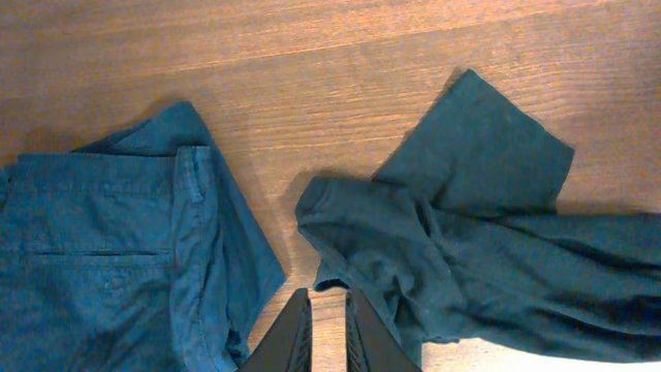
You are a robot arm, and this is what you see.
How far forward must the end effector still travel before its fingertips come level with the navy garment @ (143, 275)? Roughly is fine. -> About 18 cm
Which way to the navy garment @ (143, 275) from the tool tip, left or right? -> Left
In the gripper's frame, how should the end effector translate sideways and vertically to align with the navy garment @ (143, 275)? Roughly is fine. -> 18 cm to the left / 15 cm down
